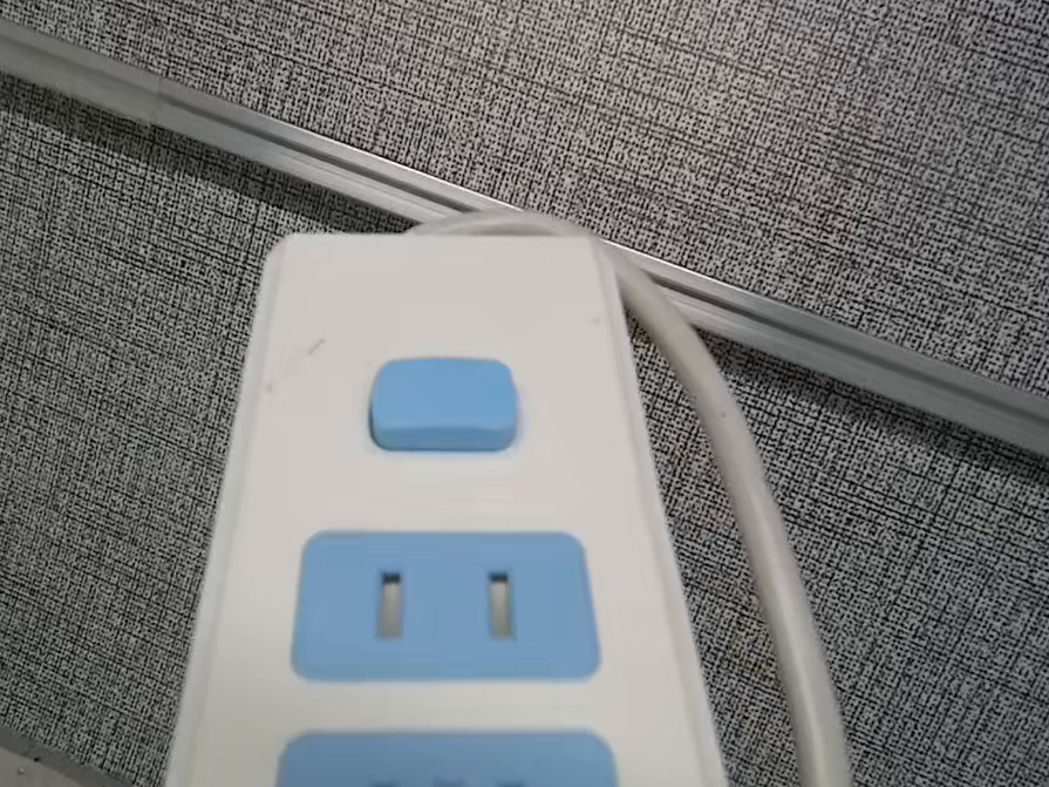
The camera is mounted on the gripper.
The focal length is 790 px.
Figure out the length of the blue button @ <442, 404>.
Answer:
0.019m
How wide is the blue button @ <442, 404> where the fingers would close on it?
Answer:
0.012m
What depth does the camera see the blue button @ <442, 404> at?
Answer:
0.101m
